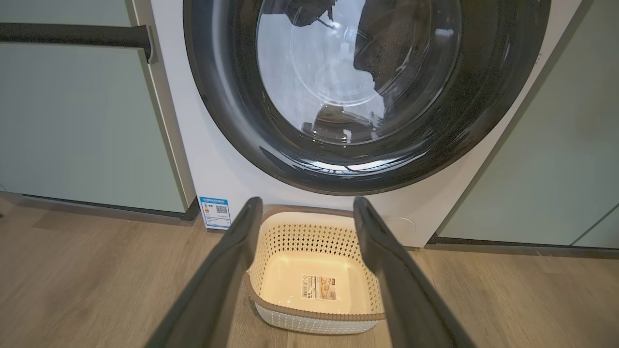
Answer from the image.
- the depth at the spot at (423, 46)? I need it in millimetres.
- ~339 millimeters
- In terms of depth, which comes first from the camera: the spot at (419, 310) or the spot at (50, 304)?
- The spot at (419, 310)
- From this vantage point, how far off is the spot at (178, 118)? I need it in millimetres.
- ~436 millimeters
